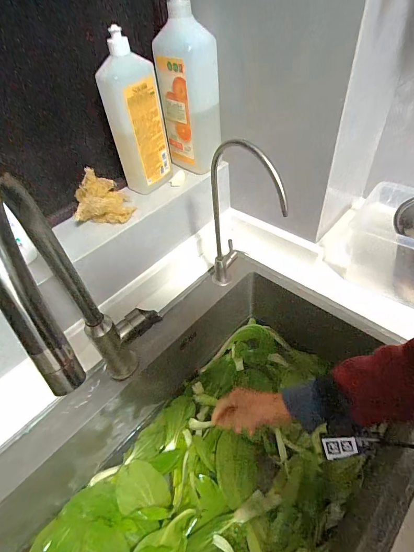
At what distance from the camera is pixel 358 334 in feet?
1.736

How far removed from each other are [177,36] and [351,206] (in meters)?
0.479

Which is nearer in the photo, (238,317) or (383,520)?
(383,520)

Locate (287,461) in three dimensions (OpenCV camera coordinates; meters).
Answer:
(0.138, 0.318, 0.527)

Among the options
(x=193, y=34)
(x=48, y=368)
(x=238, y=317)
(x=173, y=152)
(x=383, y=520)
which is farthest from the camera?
(x=238, y=317)

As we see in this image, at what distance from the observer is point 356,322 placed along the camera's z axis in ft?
1.751

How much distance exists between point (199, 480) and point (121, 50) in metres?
0.679

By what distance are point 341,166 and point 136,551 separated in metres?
0.763

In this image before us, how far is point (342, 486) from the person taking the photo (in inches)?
19.38

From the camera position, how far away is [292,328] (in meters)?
0.638

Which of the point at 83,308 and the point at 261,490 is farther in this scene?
the point at 261,490

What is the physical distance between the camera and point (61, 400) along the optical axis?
0.492 metres

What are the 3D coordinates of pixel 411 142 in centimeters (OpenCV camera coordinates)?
(36.8, -24.1, 55.3)

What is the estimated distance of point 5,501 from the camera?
0.415 metres

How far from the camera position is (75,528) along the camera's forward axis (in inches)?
19.16

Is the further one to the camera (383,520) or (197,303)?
(197,303)

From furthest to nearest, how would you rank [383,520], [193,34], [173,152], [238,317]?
[238,317] → [173,152] → [193,34] → [383,520]

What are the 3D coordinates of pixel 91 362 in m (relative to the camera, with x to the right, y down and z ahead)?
(-0.198, 0.148, 0.524)

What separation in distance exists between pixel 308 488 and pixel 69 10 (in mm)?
770

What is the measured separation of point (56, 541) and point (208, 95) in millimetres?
757

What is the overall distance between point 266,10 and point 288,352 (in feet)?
1.902

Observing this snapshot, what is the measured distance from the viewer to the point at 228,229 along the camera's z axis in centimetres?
71.0

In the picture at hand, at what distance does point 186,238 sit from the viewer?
654 millimetres
